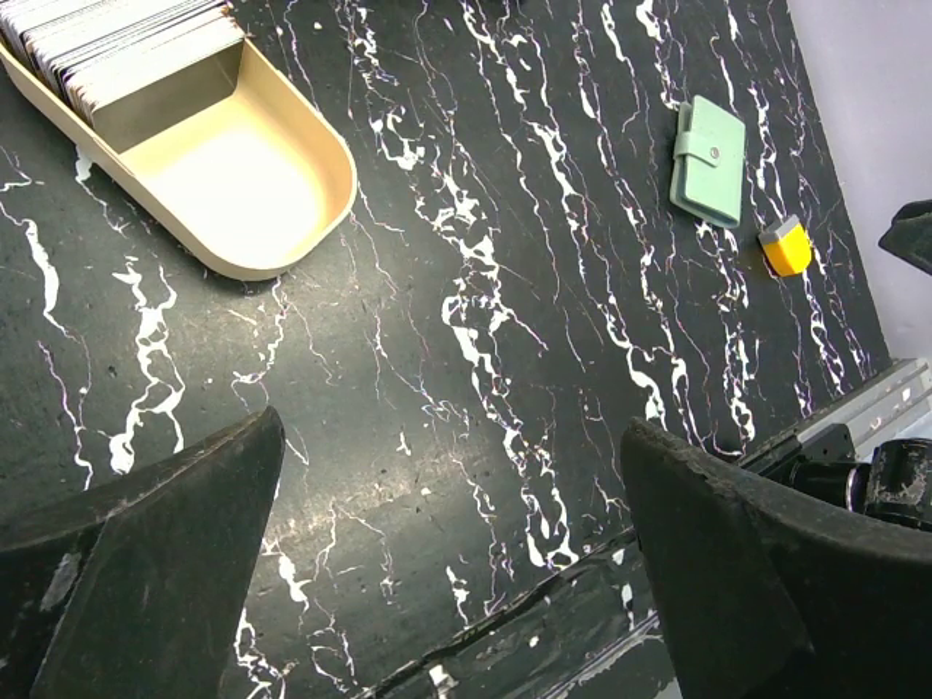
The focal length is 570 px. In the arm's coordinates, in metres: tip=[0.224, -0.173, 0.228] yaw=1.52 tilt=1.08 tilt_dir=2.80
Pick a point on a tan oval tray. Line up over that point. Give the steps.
Tan oval tray: pixel (248, 181)
Spot straight below the gripper: (279, 429)
Offset right in the picture: about -0.027 m
Offset up in the picture: about 0.146 m
Picture right, in the arm's axes = (cos(yaw), sin(yaw)) = (cos(1.52), sin(1.52)) = (0.051, 0.999)
Picture up, in the arm's axes = (-sin(yaw), cos(yaw)) = (-0.999, 0.051)
Move = offset right * picture right + offset up * picture up = -0.027 * (0.051, 0.999) + 0.146 * (-0.999, 0.051) = (-0.147, -0.020) m
New position = tip + move = (0.224, -0.173) + (-0.147, -0.020) = (0.077, -0.193) m
Distance to move = sqrt((-0.147)^2 + (-0.020)^2) = 0.148 m
Lined up before the move (within 0.02 m)? 0.148 >= 0.02, so no
